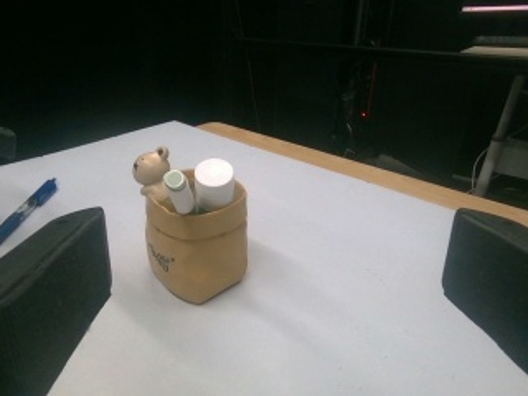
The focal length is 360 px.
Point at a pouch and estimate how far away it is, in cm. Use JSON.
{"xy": [197, 248], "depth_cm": 24.3}
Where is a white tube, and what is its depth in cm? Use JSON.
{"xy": [179, 192], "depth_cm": 19.6}
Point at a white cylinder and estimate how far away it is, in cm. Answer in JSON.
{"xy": [213, 182], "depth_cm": 22.2}
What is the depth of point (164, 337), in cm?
24.0
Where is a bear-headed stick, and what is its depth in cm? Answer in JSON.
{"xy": [152, 169], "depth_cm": 25.1}
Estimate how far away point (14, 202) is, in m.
0.410
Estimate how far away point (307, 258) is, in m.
0.315
